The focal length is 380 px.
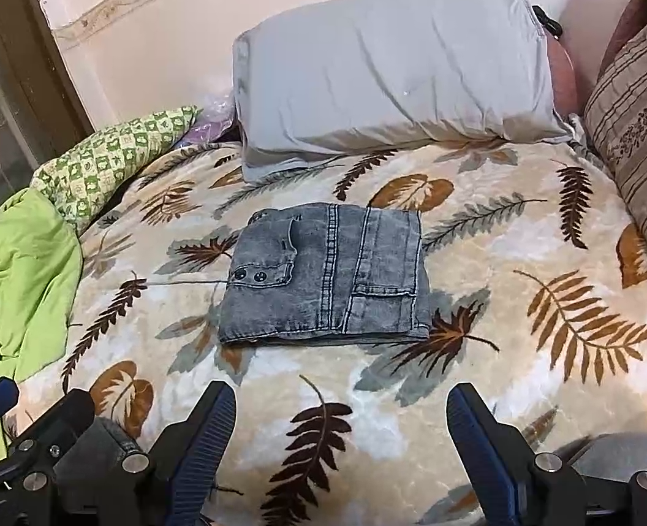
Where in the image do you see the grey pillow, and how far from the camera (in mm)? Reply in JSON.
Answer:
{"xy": [398, 64], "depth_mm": 656}

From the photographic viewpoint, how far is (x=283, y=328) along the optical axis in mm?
384

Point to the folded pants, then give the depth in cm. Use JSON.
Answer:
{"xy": [325, 274], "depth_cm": 42.7}

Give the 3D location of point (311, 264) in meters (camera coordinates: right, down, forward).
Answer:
(-0.014, 0.002, 0.436)

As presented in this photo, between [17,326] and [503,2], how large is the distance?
1.18 metres

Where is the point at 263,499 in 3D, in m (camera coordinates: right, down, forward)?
(-0.061, 0.230, 0.312)

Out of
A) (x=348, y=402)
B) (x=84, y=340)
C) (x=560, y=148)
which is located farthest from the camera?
(x=560, y=148)

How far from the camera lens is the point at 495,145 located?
664 millimetres

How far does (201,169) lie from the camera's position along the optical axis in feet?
2.78

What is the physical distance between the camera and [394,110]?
0.66 m

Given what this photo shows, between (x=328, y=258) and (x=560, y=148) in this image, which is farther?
(x=560, y=148)

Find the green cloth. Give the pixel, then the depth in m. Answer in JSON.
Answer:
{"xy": [13, 284], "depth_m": 0.518}

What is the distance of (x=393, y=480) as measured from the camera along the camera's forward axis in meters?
0.29

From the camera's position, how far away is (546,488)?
6.0cm

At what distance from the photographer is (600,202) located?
19.06 inches

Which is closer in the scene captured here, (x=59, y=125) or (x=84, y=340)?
(x=84, y=340)

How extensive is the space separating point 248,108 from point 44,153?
2.695 feet

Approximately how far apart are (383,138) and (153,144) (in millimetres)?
586

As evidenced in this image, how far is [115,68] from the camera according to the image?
108.0 cm

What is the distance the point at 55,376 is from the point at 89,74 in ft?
3.83
